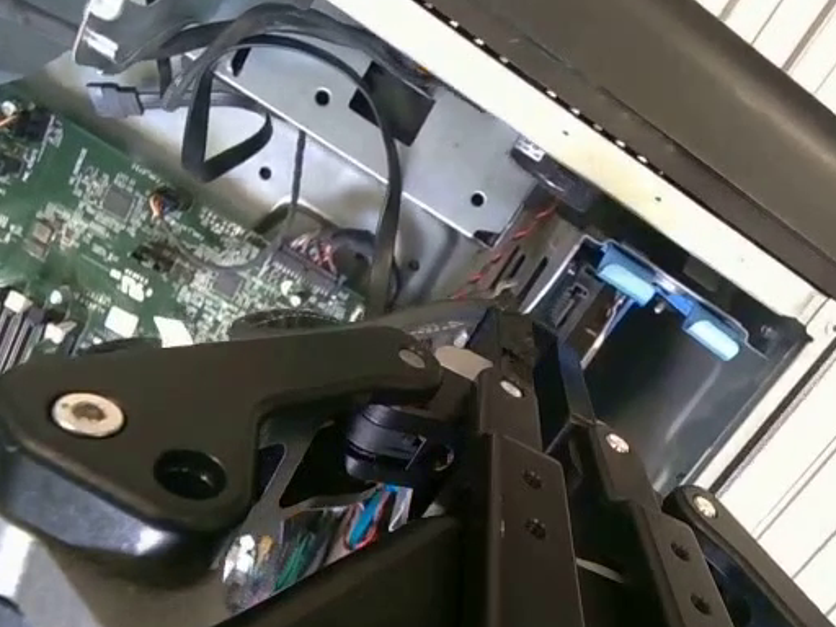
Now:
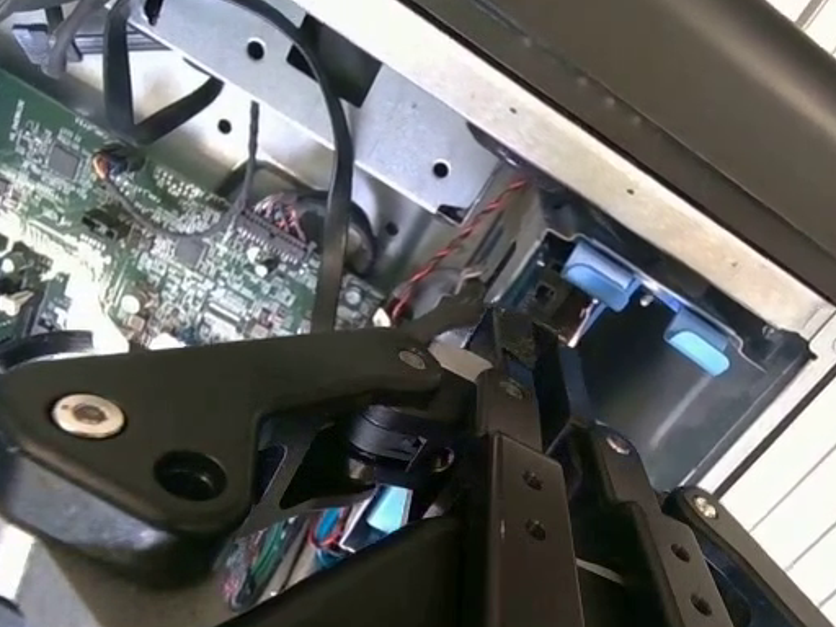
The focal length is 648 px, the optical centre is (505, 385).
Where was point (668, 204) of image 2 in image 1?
[688, 209]
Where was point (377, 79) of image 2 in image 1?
[427, 121]
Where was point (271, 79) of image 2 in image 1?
[334, 121]
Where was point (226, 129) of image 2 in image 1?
[266, 176]
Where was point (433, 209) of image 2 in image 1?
[469, 235]
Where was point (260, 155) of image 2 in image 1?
[298, 198]
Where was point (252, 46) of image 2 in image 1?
[319, 94]
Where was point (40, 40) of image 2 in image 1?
[108, 95]
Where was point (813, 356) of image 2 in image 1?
[810, 339]
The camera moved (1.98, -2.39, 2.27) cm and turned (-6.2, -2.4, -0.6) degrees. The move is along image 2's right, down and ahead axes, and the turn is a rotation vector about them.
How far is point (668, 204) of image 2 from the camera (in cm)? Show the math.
Same point in image 1: (688, 209)
Lens distortion: small
Corrected for the turn = (688, 209) rotated by (6.2, 2.4, 0.6) degrees = (727, 130)
Parallax in y = 130 - 204 = -74 px
Pixels from centre = 130 - 385 = -255 px
Depth = (focal length * move down - pixels from centre * move ahead) / parallax = (648 * (-2.39) - (-255) * 2.27) / (-74) = (-1548.72 - (-578.85)) / (-74) = -969.87 / (-74) = 13.1 cm
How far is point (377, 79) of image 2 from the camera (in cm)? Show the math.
Same point in image 1: (427, 121)
Lens distortion: small
Corrected for the turn = (427, 121) rotated by (6.2, 2.4, 0.6) degrees = (454, 36)
Parallax in x = 454 - 377 = 77 px
Pixels from centre = 454 - 505 = -51 px
Depth = (focal length * move right - pixels from centre * move ahead) / parallax = (648 * 1.98 - (-51) * 2.27) / 77 = (1283.04 - (-115.77)) / 77 = 1398.81 / 77 = 18.2 cm
